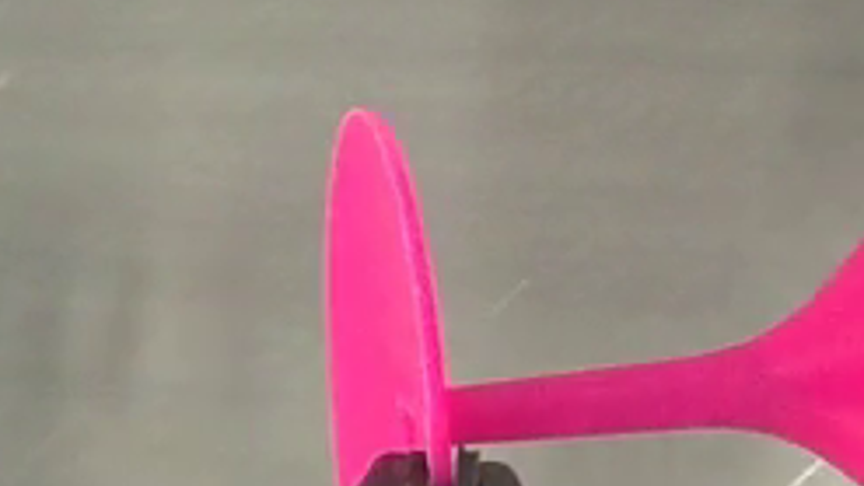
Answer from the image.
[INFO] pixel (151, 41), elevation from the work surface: 0.0 cm.
